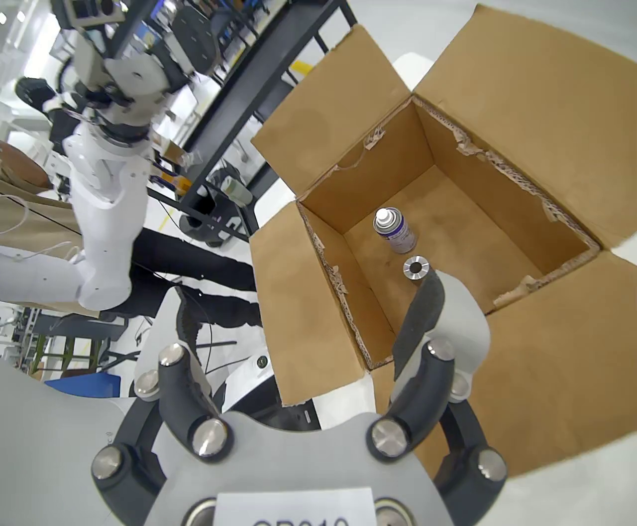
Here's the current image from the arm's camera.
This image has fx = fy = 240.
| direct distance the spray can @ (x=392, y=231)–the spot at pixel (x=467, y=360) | 304 mm |
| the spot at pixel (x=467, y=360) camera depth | 77 mm |
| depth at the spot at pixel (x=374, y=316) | 374 mm |
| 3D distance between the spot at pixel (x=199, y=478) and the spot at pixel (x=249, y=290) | 1240 mm |
